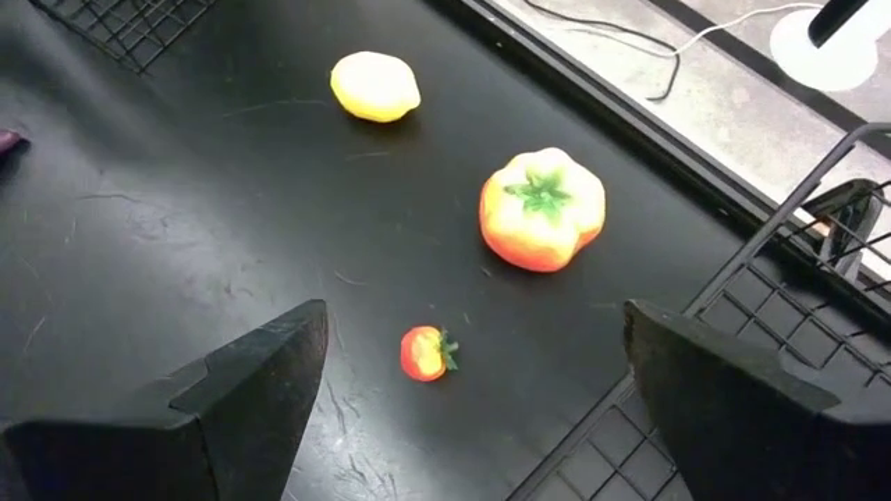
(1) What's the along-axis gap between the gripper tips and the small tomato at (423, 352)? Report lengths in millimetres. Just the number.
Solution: 146
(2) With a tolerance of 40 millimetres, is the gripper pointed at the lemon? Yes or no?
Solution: no
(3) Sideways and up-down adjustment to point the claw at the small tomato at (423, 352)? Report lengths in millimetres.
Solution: left 23; down 103
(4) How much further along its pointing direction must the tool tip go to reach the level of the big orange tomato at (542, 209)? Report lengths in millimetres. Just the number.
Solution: 173
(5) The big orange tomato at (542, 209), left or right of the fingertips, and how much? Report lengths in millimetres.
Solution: right 49
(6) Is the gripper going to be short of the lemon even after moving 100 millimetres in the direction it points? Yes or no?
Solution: yes
